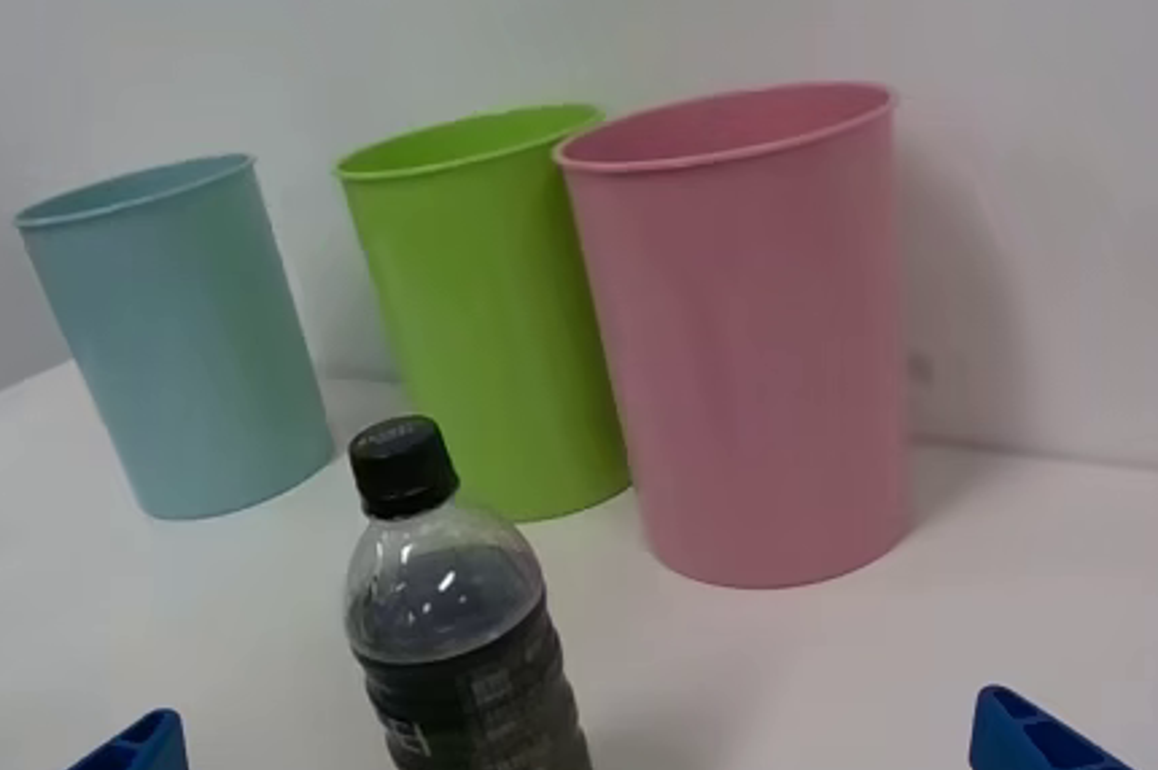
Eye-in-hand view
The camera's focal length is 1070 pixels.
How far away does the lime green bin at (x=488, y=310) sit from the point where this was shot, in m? 0.588 m
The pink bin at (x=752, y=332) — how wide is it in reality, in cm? 14.4 cm
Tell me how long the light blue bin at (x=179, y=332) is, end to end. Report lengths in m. 0.264 m
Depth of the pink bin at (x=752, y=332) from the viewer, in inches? 18.8 in
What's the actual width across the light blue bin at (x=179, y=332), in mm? 149 mm
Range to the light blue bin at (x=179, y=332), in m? 0.690 m
